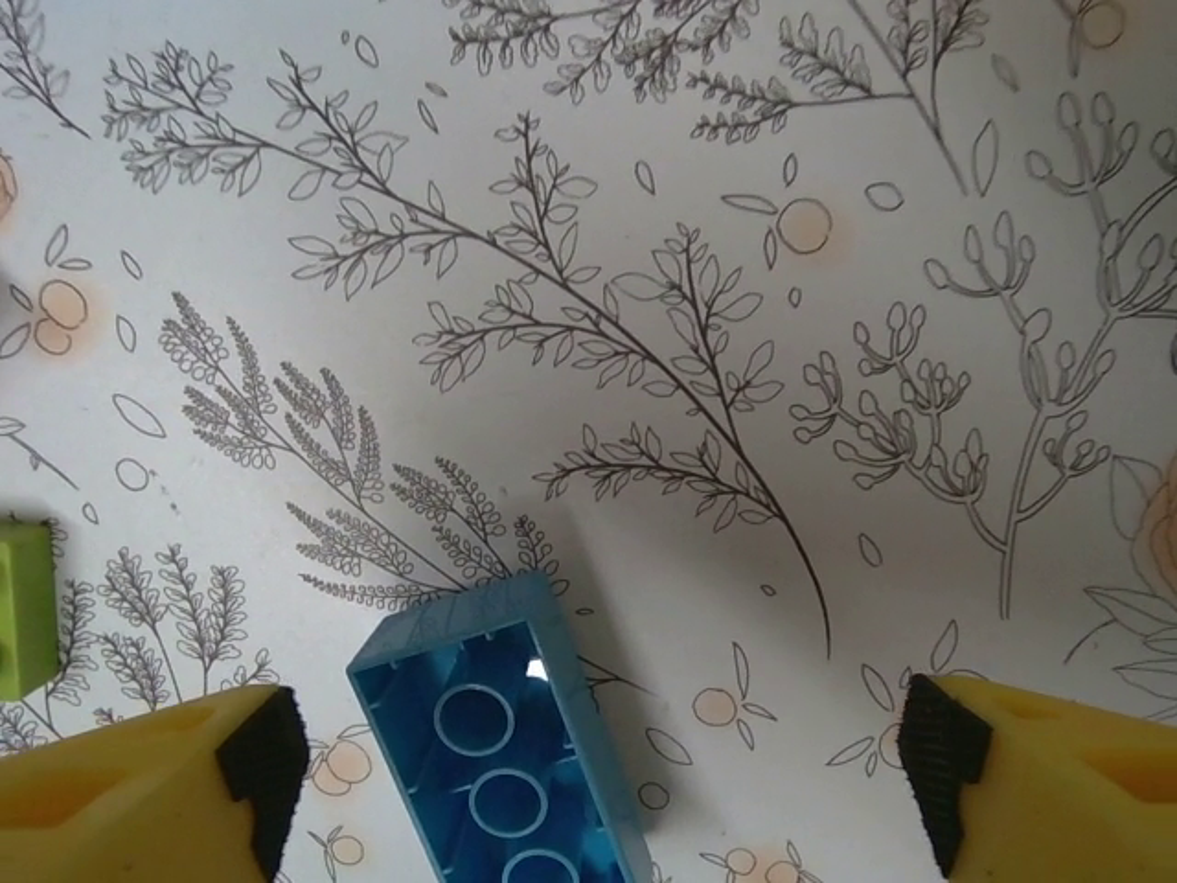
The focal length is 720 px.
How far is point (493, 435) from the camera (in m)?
0.129
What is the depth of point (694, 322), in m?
0.124
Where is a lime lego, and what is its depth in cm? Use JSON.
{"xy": [22, 607], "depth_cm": 13.0}
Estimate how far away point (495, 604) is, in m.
0.118
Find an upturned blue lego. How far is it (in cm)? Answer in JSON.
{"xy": [497, 755], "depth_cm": 12.0}
